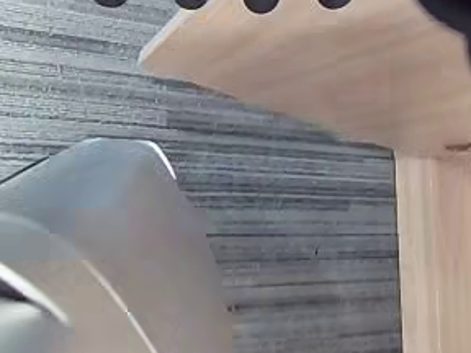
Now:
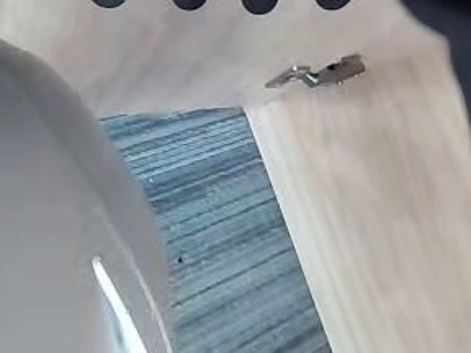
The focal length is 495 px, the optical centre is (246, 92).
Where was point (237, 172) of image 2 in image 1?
[376, 202]
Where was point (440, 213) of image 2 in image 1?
out of view
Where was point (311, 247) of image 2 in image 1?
[418, 284]
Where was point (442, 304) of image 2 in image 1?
out of view
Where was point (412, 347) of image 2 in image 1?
out of view
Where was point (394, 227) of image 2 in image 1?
out of view
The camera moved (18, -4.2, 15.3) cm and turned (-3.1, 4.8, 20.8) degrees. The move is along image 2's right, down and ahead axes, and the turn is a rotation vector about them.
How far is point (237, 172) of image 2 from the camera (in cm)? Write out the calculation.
In image 1: (376, 202)
Lens distortion: small
With the camera's turn undone = (376, 202) rotated by (3.1, -4.8, -20.8) degrees = (357, 129)
Disparity in x = 357 - 237 = 120 px
Pixels from centre = 357 - 246 = 111 px
Depth = (focal length × move right - pixels from centre × move ahead) / disparity = (495 × 18 - 111 × 15.3) / 120 = (8910 - 1698.3) / 120 = 7211.7 / 120 = 60.1 cm
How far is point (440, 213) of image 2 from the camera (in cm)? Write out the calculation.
In image 1: out of view, so can't triangulate
Depth by eye ≈ 62.5 cm
